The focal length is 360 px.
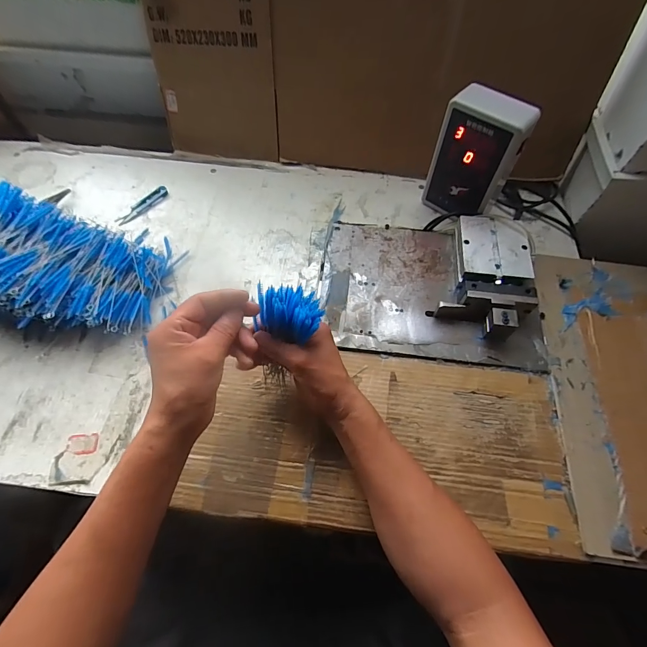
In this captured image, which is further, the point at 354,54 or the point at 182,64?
the point at 182,64

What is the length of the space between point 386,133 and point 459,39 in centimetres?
16.5

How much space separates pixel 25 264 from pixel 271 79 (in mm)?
481

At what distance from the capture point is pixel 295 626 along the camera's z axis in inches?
18.01

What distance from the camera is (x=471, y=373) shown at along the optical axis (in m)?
0.474

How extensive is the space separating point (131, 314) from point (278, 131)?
42.8cm

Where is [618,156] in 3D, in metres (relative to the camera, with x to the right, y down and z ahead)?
(0.432, -0.245, 0.525)

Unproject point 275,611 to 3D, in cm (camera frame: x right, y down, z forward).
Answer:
(-6.3, 37.6, 46.7)

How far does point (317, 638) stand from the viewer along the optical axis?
0.448 metres

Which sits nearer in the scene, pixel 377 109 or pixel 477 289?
pixel 477 289

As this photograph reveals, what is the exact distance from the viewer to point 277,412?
45.3 centimetres

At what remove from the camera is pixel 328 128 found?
0.658 meters

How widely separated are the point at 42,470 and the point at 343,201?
0.584 meters

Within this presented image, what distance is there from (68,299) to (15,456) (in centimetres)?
20.1

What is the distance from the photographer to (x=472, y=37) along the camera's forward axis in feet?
1.698

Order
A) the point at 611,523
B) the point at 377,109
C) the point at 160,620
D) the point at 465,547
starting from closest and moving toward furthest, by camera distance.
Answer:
the point at 465,547, the point at 611,523, the point at 160,620, the point at 377,109

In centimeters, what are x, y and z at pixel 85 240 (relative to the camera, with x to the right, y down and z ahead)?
(-33.7, -11.8, 50.7)

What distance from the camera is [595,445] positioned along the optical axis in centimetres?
43.2

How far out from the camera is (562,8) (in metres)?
0.479

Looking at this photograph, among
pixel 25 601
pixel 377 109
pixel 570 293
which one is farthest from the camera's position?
pixel 377 109

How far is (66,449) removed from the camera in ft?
1.430

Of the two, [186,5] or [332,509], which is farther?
[186,5]

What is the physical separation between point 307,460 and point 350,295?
23.7cm
